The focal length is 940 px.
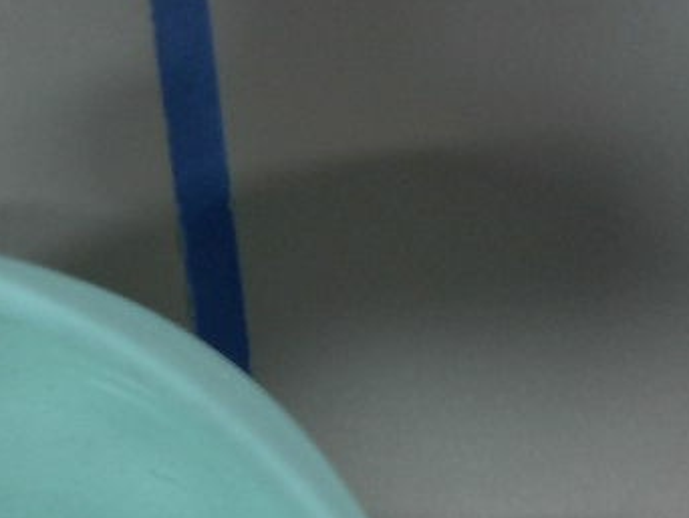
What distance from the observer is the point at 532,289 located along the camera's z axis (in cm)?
17.6

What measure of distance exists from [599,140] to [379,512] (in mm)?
82

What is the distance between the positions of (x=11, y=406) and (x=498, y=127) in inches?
3.94

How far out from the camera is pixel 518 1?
165mm

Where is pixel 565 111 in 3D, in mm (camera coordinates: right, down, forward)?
(38, -26, 169)

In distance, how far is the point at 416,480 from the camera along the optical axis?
0.185m

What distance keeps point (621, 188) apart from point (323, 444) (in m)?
0.073

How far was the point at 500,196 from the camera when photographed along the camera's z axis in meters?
0.172

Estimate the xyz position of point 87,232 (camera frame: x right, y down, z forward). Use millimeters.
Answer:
(-47, -5, 171)

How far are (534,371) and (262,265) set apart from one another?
0.182 ft

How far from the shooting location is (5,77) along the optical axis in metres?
0.163

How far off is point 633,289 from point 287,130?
0.070 meters

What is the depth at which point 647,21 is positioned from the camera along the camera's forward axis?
0.167m

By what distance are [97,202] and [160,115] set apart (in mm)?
19

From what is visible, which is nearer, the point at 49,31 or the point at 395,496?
the point at 49,31

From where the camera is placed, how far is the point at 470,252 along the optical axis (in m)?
0.174

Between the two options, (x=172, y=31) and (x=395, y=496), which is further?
(x=395, y=496)

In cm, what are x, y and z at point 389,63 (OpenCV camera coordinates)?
(0.8, -3.3, 16.6)

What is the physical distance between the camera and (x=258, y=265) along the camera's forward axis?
0.571 feet

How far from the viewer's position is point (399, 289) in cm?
17.6
